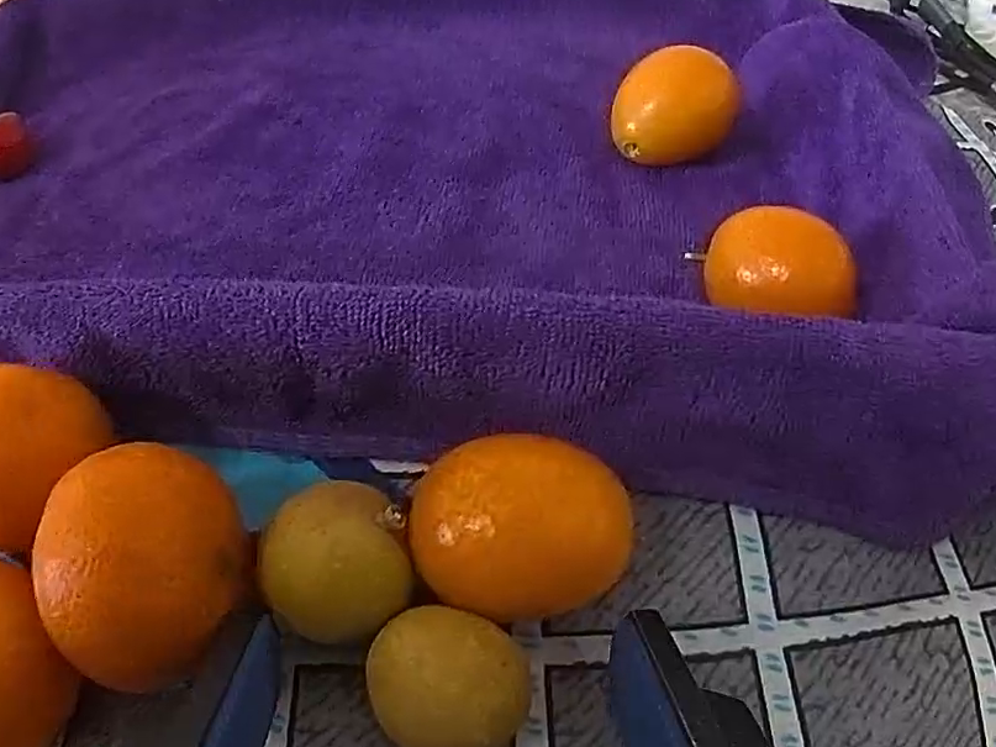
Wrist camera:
Which is nearer to the camera, would you say: the oval orange fruit at (523,530) or the red berry? Answer in a sentence.
Between the oval orange fruit at (523,530) and the red berry, the one that comes first in depth is the oval orange fruit.

Can the hand, opened 20mm, get around the oval orange fruit at (523,530)? (Y/N)
N

How far is the purple towel at (331,201) away from the oval orange fruit at (523,530)? Answer in a sentence.
The purple towel at (331,201) and the oval orange fruit at (523,530) are 118mm apart.

